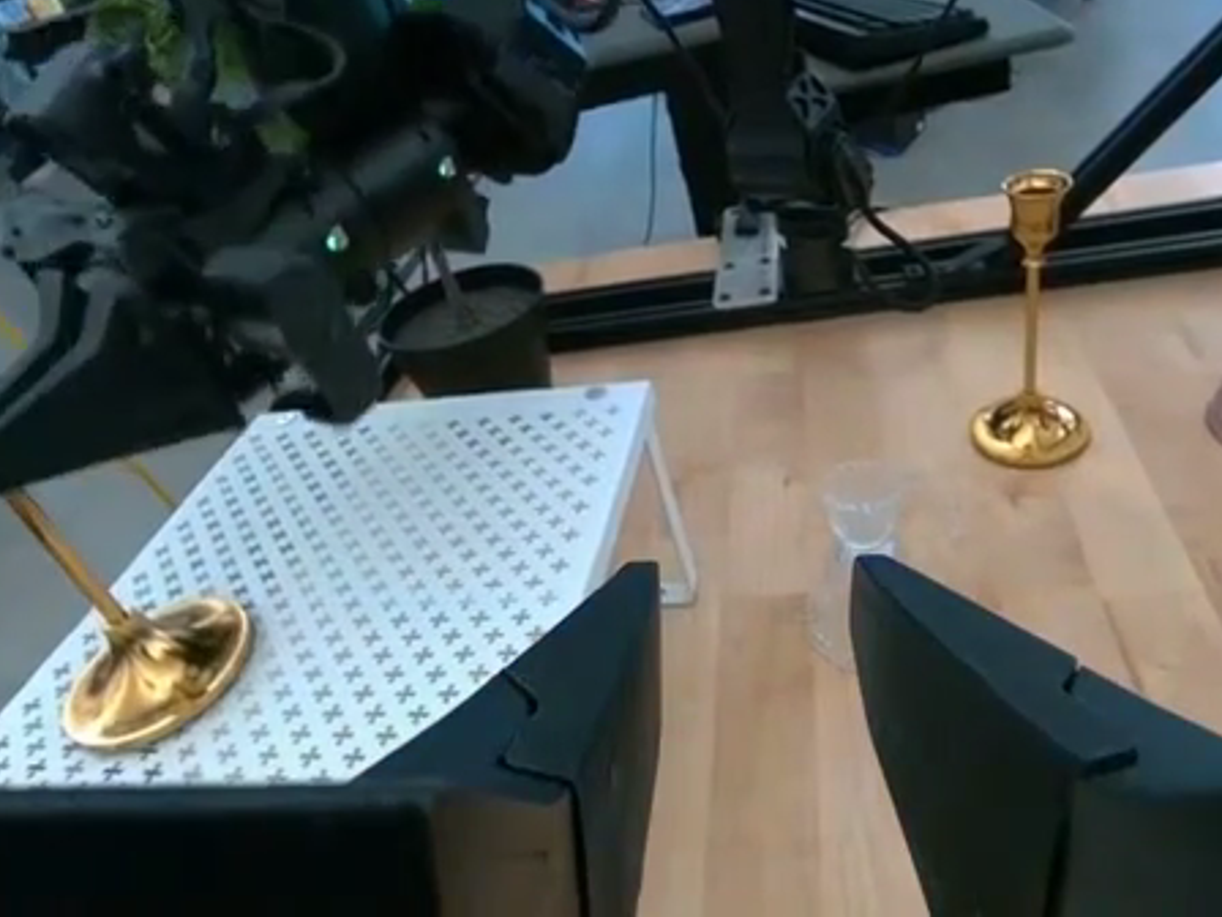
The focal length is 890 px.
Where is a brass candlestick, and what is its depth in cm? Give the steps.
Pixel: (1026, 429)
Endpoints: (1031, 170), (1031, 468)
Span in pixels = 468 - 170 = 298 px
Physical span: about 16.6 cm
Distance = focal length * physical span / span in pixels = 890 * 16.6 / 298 = 49.6 cm
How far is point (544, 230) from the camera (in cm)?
305.0
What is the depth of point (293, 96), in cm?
30.0
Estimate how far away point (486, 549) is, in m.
0.339
